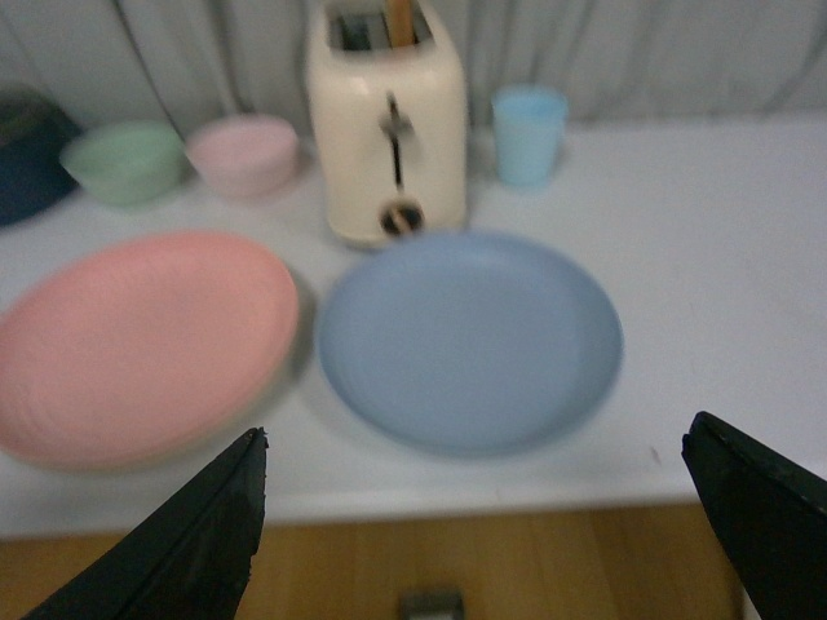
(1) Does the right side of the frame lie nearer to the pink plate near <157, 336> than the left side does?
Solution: No.
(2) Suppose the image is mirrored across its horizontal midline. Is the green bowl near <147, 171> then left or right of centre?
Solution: Left.
